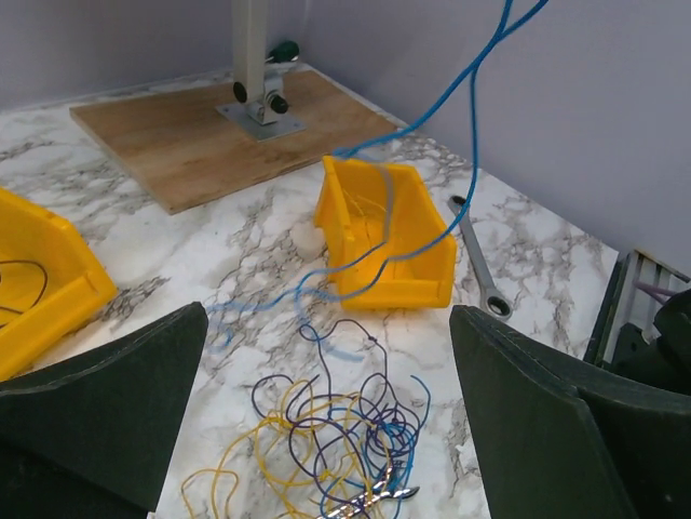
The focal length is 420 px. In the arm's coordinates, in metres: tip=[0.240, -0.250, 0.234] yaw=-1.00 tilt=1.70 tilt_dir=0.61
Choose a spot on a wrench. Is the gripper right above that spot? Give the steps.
Wrench: at (492, 302)
Spot straight below the gripper: (261, 516)
Offset right in the image ≈ 0.238 m
Offset up in the image ≈ 0.247 m
Image right, in the arm's axes = (cos(yaw), sin(yaw)) = (cos(-1.00), sin(-1.00)) = (0.540, -0.841)
Image up, in the arm's axes = (-sin(yaw), cos(yaw)) = (0.841, 0.540)
Move = offset right × image right + offset up × image up = 0.238 × (0.540, -0.841) + 0.247 × (0.841, 0.540) = (0.336, -0.067) m
Goal = tip + move = (0.240, -0.250) + (0.336, -0.067) = (0.576, -0.317) m
Distance to move = √(0.336² + (-0.067)²) = 0.343 m
Lined up (within 0.02 m)? 0.343 ≥ 0.02, so no
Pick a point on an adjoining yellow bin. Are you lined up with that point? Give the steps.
Adjoining yellow bin: at (363, 189)
Spot straight below the gripper: (261, 516)
Offset right in the image ≈ 0.066 m
Offset up in the image ≈ 0.350 m
Image right, in the arm's axes = (cos(yaw), sin(yaw)) = (cos(-1.00), sin(-1.00)) = (0.540, -0.841)
Image up, in the arm's axes = (-sin(yaw), cos(yaw)) = (0.841, 0.540)
Move = offset right × image right + offset up × image up = 0.066 × (0.540, -0.841) + 0.350 × (0.841, 0.540) = (0.330, 0.133) m
Goal = tip + move = (0.240, -0.250) + (0.330, 0.133) = (0.570, -0.117) m
Distance to move = √(0.330² + 0.133²) = 0.356 m
Lined up (within 0.02 m)? 0.356 ≥ 0.02, so no
